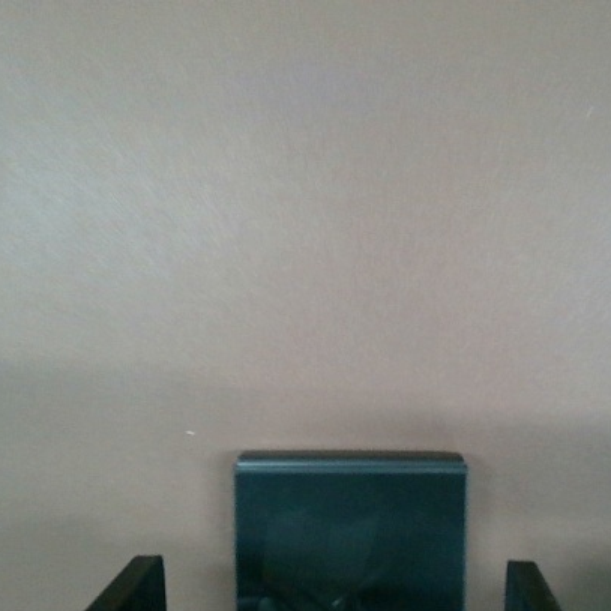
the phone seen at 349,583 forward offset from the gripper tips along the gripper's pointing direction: 20 mm
